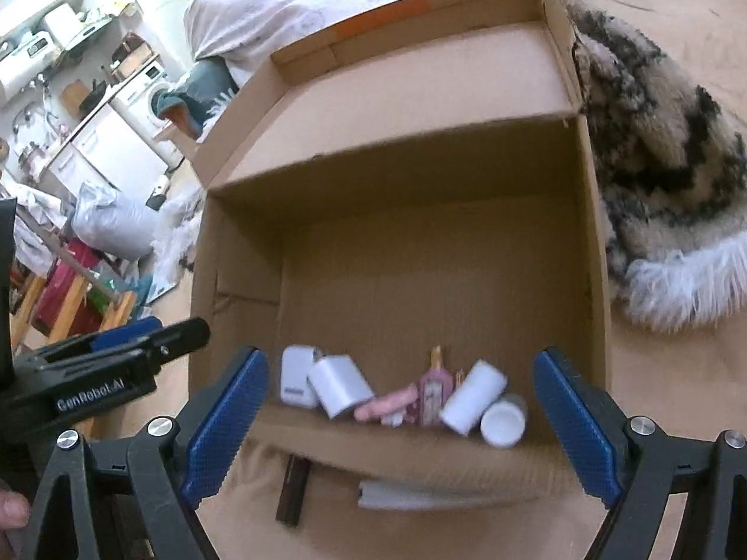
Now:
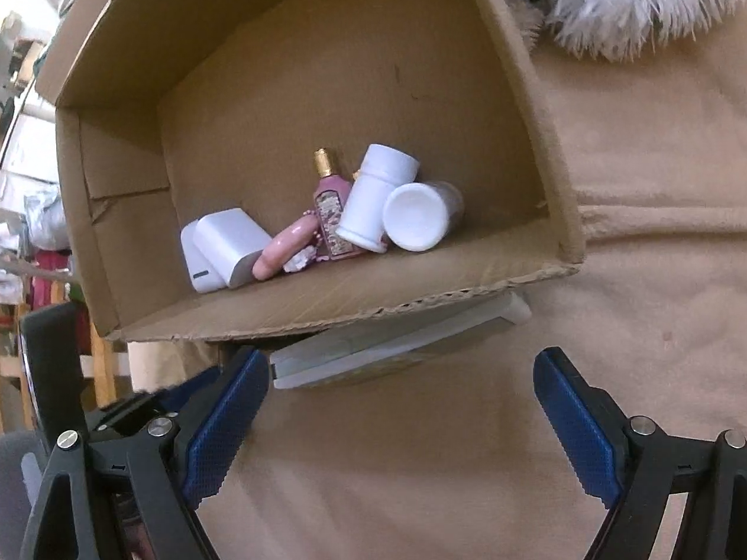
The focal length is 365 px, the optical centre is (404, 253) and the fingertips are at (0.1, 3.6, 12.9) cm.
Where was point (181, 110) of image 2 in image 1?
[312, 248]
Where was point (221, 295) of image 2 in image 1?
[318, 421]
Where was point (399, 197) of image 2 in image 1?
[496, 410]
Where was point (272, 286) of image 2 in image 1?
[368, 431]
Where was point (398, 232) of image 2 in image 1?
[489, 433]
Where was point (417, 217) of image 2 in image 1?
[505, 427]
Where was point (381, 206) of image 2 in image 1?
[481, 411]
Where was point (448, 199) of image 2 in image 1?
[524, 417]
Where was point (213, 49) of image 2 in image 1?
[358, 213]
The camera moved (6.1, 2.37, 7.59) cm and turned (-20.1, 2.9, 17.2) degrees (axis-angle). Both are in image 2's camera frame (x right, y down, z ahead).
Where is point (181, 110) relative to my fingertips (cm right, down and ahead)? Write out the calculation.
Same point in image 1: (312, 248)
Lens distortion: too large to triangulate
Depth by eye ≈ 23.7 cm
Right of the camera ≈ -17.8 cm
Down from the camera ≈ -11.4 cm
Offset = (right, down, depth) − fingertips = (-17.8, -11.4, 23.7) − (0.1, 3.6, 12.9) = (-17.9, -15.0, 10.8) cm
If I closed now, would that point be between the fingertips? no
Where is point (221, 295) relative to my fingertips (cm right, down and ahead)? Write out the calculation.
Same point in image 1: (318, 421)
Lens distortion: too large to triangulate
Depth by eye ≈ 20.5 cm
Right of the camera ≈ -11.3 cm
Down from the camera ≈ 2.6 cm
Offset = (right, down, depth) − fingertips = (-11.3, 2.6, 20.5) − (0.1, 3.6, 12.9) = (-11.4, -1.0, 7.6) cm
If I closed now, would that point be between the fingertips? no
